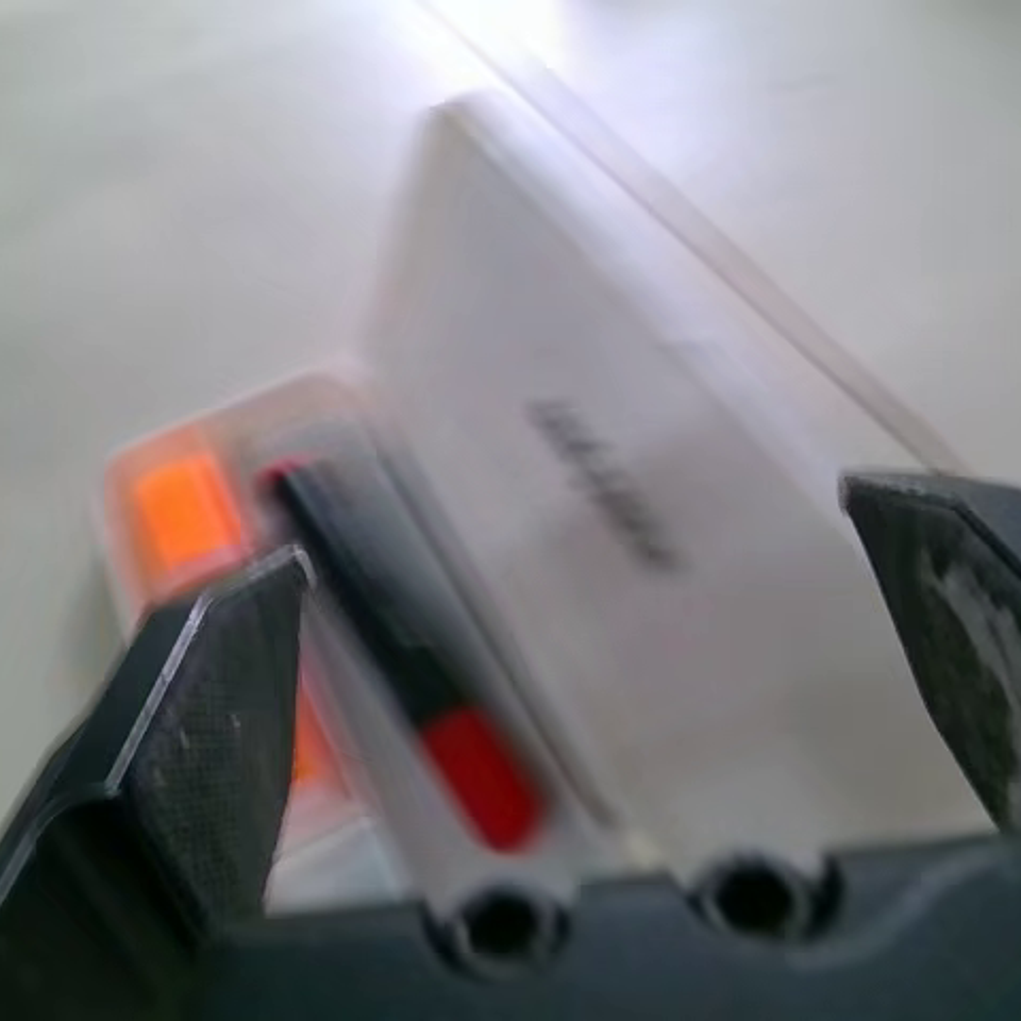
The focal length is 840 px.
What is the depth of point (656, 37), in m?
0.377
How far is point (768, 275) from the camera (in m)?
0.300
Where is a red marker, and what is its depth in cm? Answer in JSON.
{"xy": [462, 743], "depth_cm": 19.7}
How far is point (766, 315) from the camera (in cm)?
28.9
